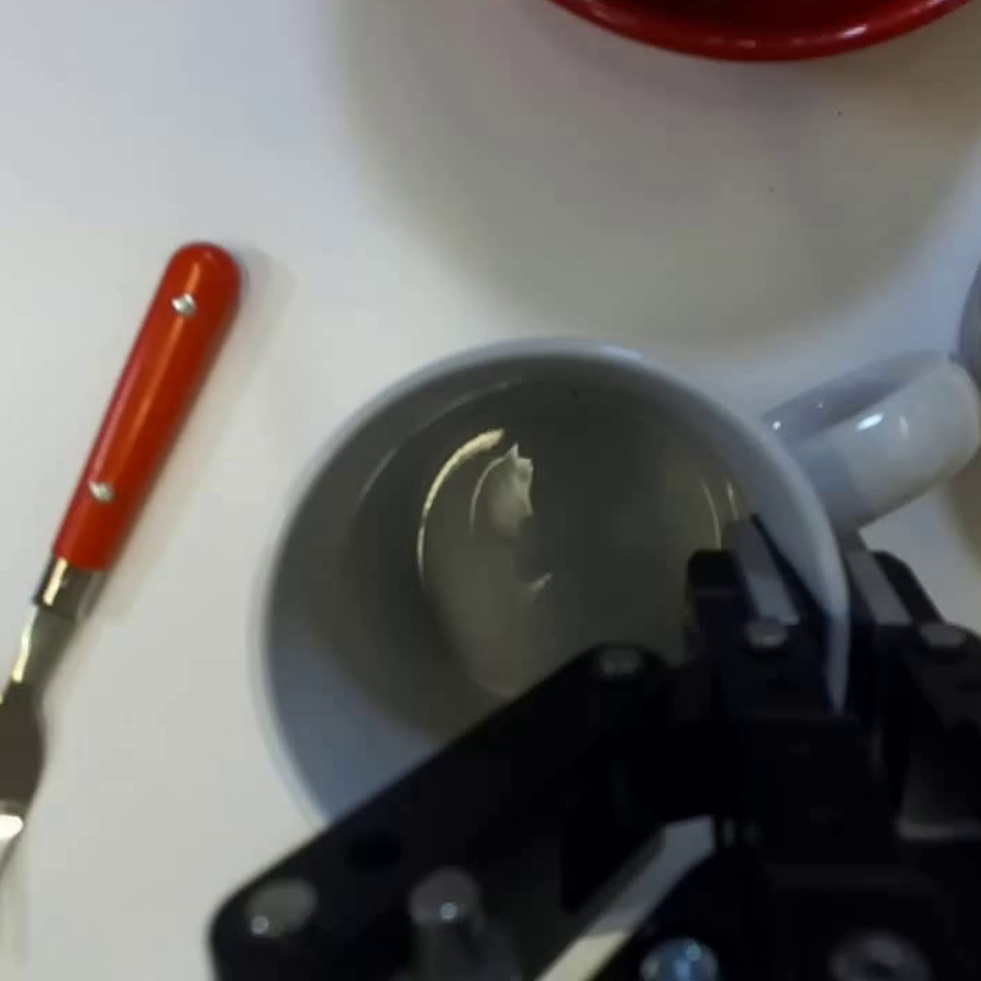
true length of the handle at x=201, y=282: 9.1 cm
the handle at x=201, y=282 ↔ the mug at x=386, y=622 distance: 11.4 cm
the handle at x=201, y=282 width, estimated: 1.8 cm
